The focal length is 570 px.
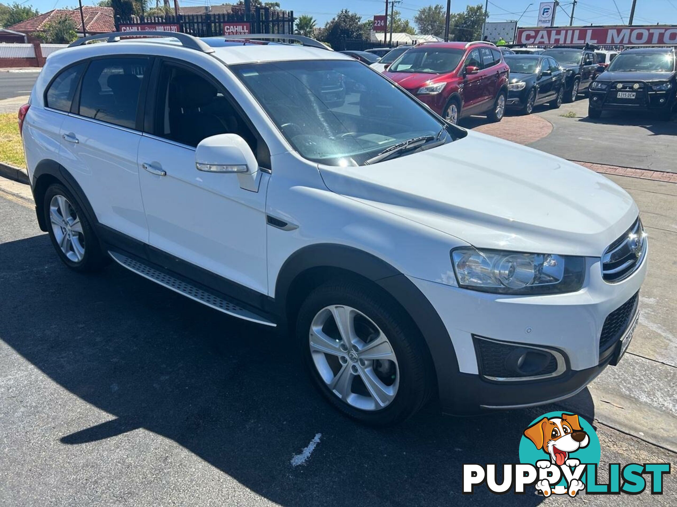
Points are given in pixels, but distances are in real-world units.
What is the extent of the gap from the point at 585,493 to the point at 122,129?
3513 millimetres

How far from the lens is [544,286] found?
7.88ft

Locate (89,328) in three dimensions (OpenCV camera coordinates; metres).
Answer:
(-1.76, 0.53, 3.98)

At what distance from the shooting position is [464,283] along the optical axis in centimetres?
241

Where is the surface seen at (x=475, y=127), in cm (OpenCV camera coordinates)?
(308, -284, 1273)

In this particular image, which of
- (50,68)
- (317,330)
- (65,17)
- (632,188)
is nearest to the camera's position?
(317,330)

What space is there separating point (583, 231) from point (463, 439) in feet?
4.00

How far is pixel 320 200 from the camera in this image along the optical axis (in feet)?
9.24

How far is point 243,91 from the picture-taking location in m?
3.20

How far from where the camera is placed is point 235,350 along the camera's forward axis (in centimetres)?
372

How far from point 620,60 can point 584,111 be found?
5.62ft

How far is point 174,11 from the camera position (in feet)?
180

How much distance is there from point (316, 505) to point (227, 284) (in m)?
1.41

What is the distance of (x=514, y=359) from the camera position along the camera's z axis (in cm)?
243

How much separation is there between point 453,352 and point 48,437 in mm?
2110

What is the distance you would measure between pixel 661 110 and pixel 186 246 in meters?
13.5

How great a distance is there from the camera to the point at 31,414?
10.1ft

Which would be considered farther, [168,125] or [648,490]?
[168,125]

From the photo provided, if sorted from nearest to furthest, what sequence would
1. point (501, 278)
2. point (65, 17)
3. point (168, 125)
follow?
point (501, 278), point (168, 125), point (65, 17)

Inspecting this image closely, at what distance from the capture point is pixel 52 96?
15.0 feet

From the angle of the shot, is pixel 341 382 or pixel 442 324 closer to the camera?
pixel 442 324

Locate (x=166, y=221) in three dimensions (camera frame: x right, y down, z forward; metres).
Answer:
(-1.11, -0.21, 3.65)

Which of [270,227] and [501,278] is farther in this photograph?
[270,227]
